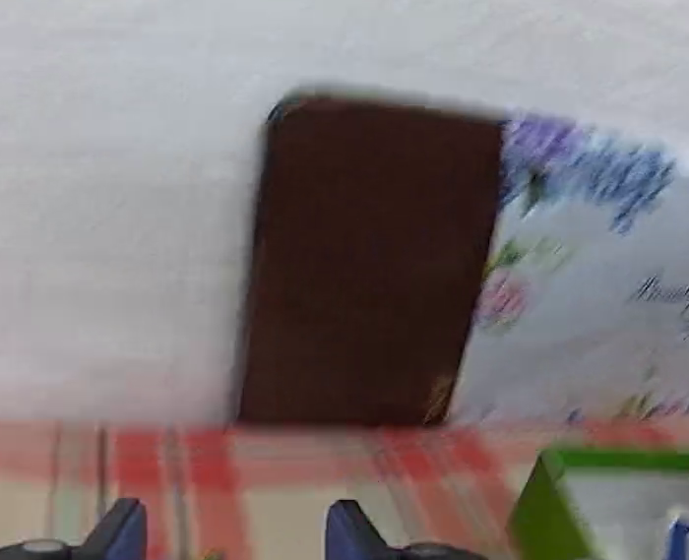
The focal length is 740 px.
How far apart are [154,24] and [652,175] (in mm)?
391

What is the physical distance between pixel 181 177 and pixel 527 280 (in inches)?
10.49

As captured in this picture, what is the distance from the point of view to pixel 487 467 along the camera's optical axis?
0.540 m

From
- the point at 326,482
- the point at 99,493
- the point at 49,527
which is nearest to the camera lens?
the point at 49,527

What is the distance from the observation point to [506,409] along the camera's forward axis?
0.603m

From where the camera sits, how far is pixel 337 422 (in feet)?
1.814

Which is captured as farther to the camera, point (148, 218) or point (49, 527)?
point (148, 218)

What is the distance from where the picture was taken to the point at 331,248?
19.45 inches

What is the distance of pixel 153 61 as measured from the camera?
1.382 feet

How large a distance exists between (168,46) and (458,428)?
1.208ft

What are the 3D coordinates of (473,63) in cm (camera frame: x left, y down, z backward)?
(-9.2, -15.0, -48.8)

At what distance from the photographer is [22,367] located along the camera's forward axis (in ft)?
1.553

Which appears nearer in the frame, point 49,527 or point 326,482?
point 49,527

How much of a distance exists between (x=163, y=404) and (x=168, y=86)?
231 millimetres

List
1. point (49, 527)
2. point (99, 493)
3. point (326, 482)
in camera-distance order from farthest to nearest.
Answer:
1. point (326, 482)
2. point (99, 493)
3. point (49, 527)

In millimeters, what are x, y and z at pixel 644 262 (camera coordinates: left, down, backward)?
(-254, -19, -583)

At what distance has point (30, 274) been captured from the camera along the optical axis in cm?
45.0

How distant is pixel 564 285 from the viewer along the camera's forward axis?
562 mm

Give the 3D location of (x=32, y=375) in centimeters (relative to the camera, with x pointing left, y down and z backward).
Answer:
(21.8, 6.5, -47.9)

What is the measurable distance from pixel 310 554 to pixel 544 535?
0.148 meters

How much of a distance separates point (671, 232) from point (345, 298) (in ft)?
0.961

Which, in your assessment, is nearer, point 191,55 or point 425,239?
point 191,55

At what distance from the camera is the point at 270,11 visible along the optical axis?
43.1 centimetres
